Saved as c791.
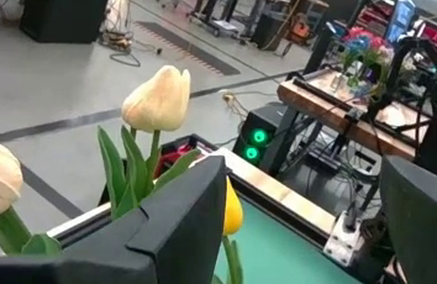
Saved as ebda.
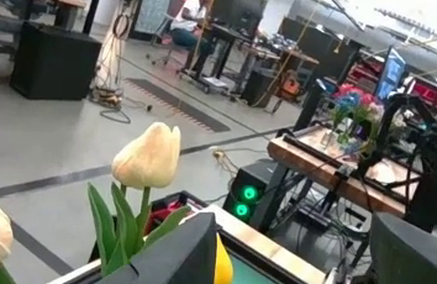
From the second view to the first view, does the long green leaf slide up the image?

yes

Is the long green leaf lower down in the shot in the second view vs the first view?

yes

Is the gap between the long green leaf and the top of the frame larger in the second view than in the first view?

yes

